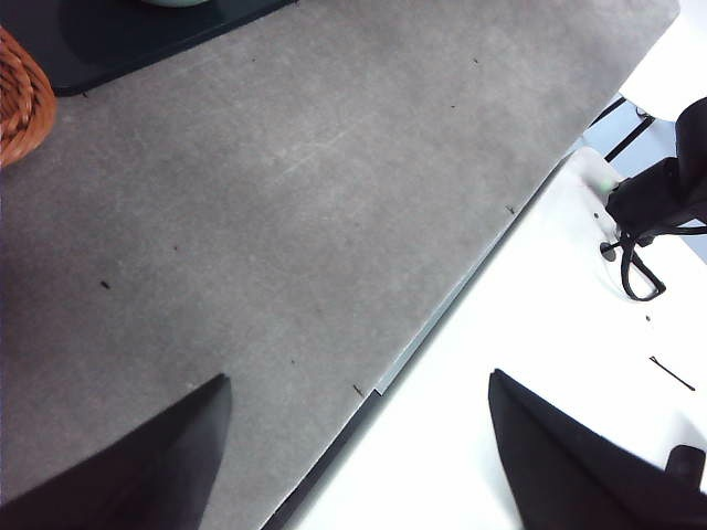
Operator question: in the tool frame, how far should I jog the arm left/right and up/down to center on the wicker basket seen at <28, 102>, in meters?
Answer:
The gripper should go 0.15m left and 0.06m up.
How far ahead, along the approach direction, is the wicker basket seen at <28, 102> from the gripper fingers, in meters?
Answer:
Something like 0.13m.
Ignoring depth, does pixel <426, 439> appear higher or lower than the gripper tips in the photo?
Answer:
Pixel <426, 439> is lower in the photo.
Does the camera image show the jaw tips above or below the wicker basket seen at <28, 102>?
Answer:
The jaw tips appear below the wicker basket seen at <28, 102> in the camera image.
